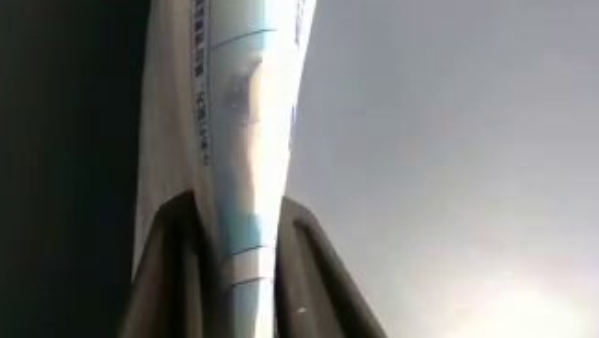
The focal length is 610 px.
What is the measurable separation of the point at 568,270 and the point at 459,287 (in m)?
0.034

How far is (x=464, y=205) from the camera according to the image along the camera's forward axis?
0.189 metres

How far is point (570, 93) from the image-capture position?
0.211 m

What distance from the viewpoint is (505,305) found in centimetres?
18.1

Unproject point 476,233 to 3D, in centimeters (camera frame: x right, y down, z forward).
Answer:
(5.0, 1.9, 18.7)

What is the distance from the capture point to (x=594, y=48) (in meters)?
0.219

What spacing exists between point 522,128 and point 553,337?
64 mm

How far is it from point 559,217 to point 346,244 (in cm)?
6.6

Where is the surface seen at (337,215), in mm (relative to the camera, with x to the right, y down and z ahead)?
(10, 13, 177)

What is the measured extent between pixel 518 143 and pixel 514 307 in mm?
51

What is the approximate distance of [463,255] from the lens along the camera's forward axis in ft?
0.601

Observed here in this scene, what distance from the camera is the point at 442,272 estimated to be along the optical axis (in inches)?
7.08

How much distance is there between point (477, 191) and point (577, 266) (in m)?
0.035

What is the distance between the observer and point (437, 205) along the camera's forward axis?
0.187 m

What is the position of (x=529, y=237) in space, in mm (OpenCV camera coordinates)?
(66, 21, 190)

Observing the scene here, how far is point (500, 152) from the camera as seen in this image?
0.198 metres

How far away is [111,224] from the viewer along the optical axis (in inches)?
6.40
